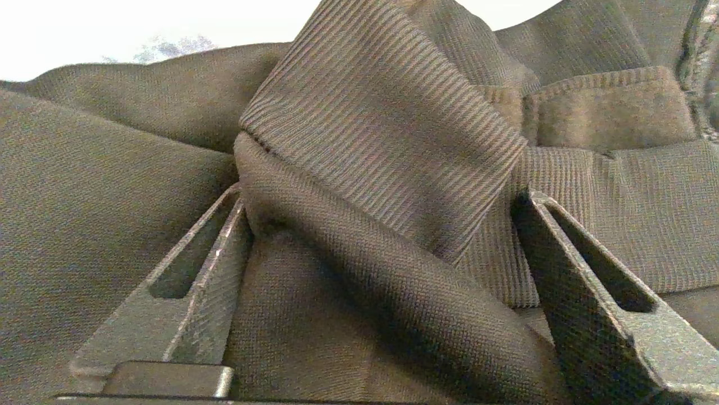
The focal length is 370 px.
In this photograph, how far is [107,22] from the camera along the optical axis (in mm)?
133

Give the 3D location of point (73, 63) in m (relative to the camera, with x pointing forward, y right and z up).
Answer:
(0.129, -0.102, 0.052)

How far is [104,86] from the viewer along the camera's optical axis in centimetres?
11.8

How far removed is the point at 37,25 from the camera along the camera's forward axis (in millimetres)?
125

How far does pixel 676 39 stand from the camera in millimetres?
189

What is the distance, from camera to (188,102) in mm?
124

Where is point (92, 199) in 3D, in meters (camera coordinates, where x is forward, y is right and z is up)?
(0.105, -0.077, 0.003)

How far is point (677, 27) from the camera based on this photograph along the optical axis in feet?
0.631

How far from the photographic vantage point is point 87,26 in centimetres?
13.1

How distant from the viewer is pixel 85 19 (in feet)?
0.429

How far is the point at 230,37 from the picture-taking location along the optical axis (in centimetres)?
15.2

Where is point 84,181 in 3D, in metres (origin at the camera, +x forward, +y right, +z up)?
(0.105, -0.080, 0.008)
